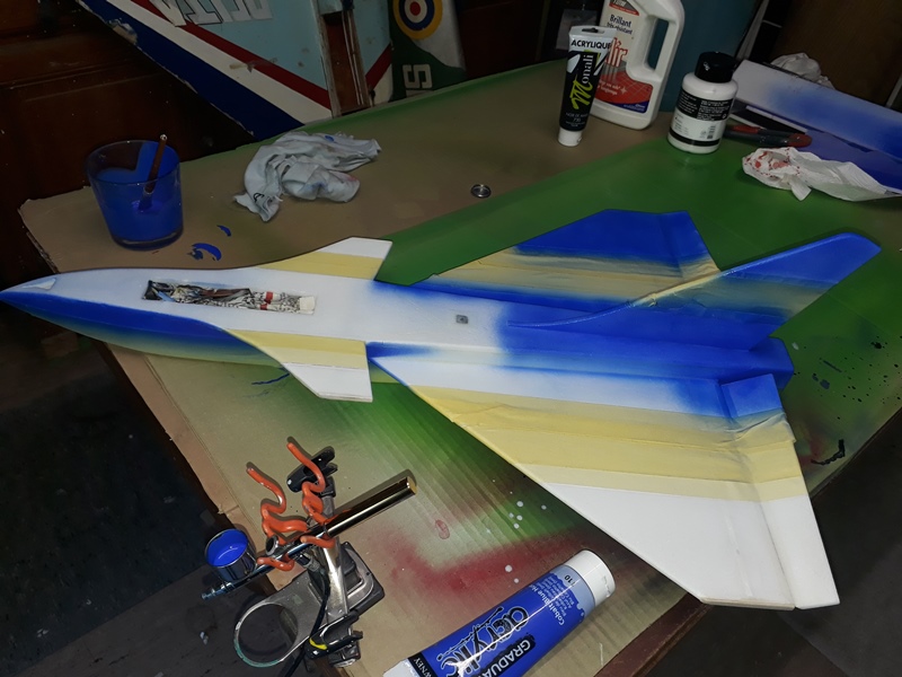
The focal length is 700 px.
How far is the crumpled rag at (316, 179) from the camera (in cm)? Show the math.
Edges: (244, 185), (380, 151)
Real span ≈ 16.0 cm
Span in pixels = √((380 − 244)² + (185 − 151)²) = 140 px
Distance from the camera = focal length × real span ÷ span in pixels = 700 × 16.0 ÷ 140 = 80.0 cm
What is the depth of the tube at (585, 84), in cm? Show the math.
Edges: (591, 25), (577, 145)
Real span ≈ 15.8 cm
Span in pixels = √((591 − 577)² + (145 − 25)²) = 121 px
Distance from the camera = focal length × real span ÷ span in pixels = 700 × 15.8 ÷ 121 = 91.4 cm
